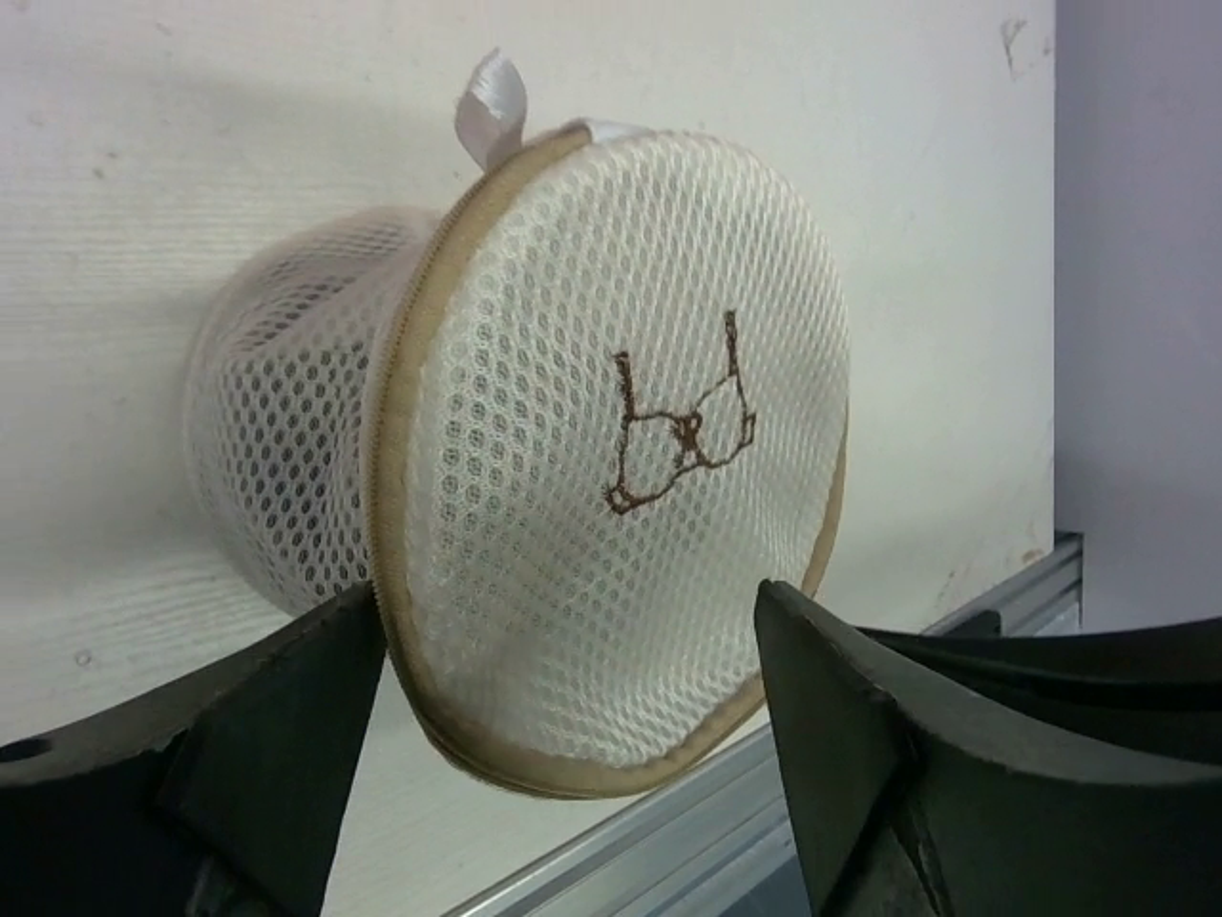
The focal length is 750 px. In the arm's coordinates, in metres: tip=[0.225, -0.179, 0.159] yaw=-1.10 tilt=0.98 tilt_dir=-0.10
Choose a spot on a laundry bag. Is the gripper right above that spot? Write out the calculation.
Laundry bag: at (545, 409)
Spot straight below the gripper: (580, 586)
Offset right in the picture ≈ -0.011 m
Offset up in the picture ≈ 0.035 m
Picture right, in the arm's axes = (cos(yaw), sin(yaw)) = (cos(-1.10), sin(-1.10)) = (0.454, -0.891)
Picture up, in the arm's axes = (-sin(yaw), cos(yaw)) = (0.891, 0.454)
Move = offset right * picture right + offset up * picture up = -0.011 * (0.454, -0.891) + 0.035 * (0.891, 0.454) = (0.026, 0.026) m
Target = tip + move = (0.225, -0.179) + (0.026, 0.026) = (0.251, -0.153) m
Distance to move = sqrt(0.026^2 + 0.026^2) = 0.037 m
Lined up (within 0.02 m)? 0.037 >= 0.02, so no
